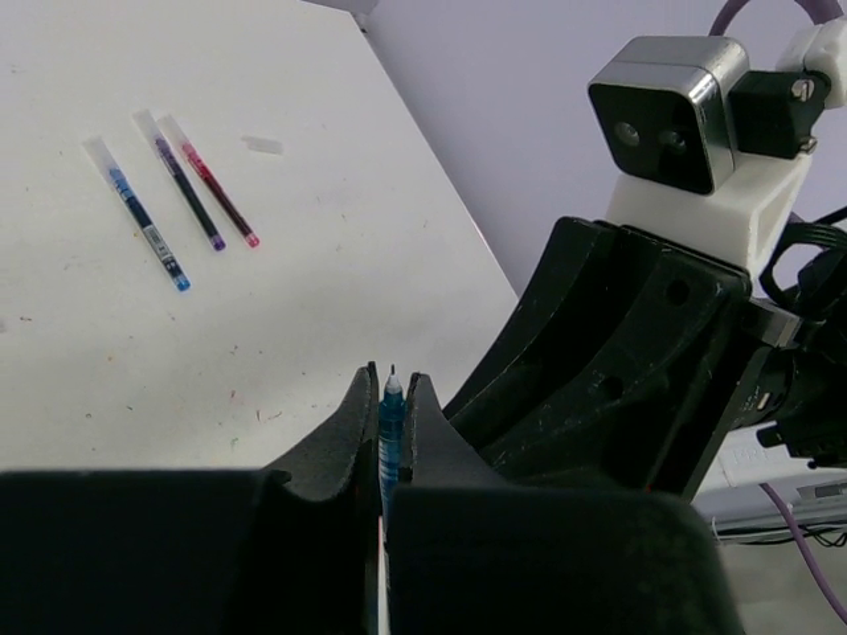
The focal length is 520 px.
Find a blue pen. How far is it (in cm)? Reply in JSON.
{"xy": [95, 146], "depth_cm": 42.2}
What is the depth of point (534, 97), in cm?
76.9
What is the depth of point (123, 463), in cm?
34.7
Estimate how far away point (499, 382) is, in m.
0.18
